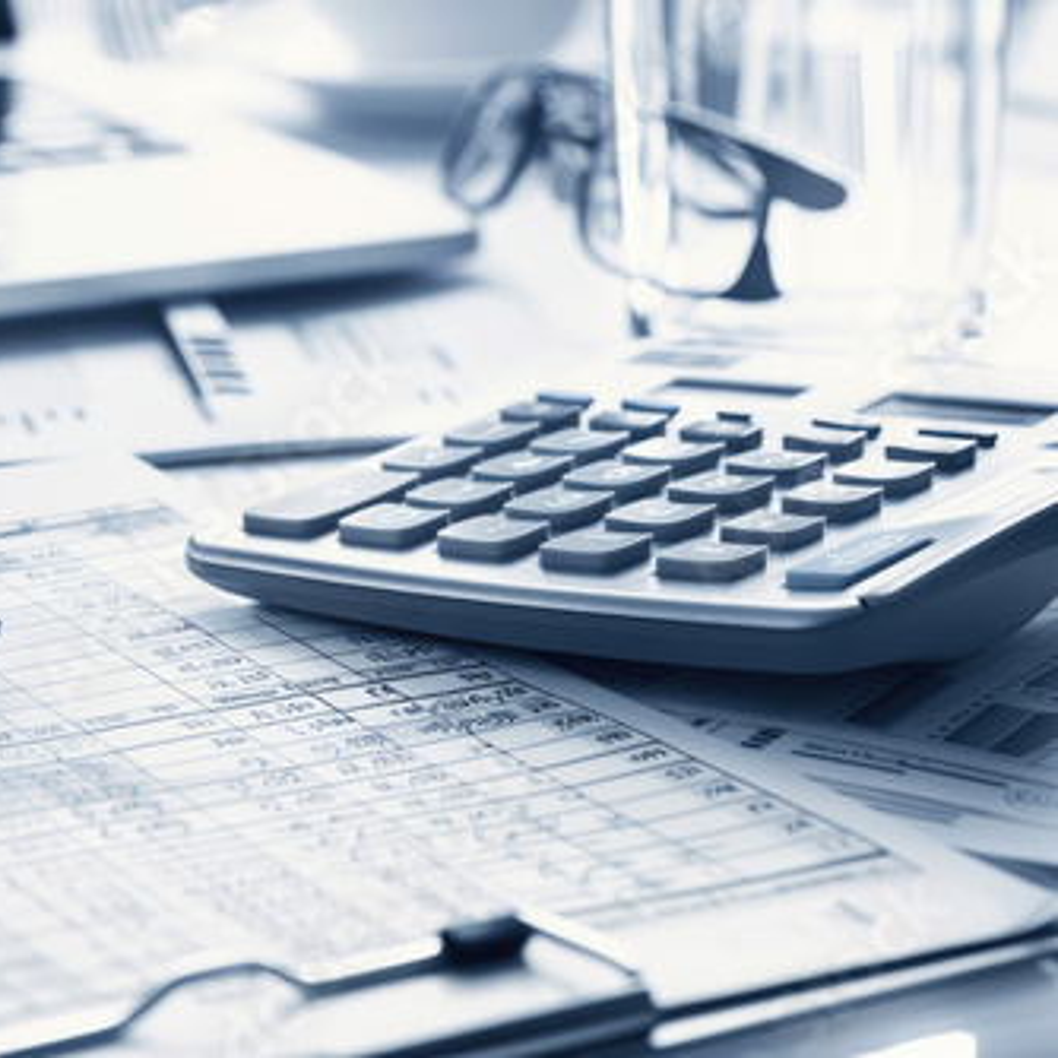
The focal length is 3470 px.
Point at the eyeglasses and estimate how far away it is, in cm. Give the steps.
Position in the image: (590, 178)
Edge pixels: (454, 118), (834, 207)
Apparent size = √((834 - 454)² + (207 - 118)²) = 390 px
Real size ≈ 13.9 cm
Depth = focal length × real size / apparent size = 3470 × 13.9 / 390 = 123.7 cm
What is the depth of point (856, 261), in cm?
109.5
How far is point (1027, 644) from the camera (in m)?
0.821
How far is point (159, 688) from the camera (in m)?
0.809
